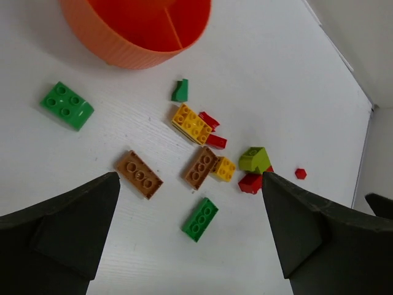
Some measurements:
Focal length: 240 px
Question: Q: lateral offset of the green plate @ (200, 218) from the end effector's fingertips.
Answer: right: 0.01 m

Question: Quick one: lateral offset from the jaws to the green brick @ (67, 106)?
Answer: left: 0.13 m

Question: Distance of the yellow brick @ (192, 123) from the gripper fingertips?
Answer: 0.21 m

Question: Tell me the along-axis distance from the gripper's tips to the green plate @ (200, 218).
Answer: 0.07 m

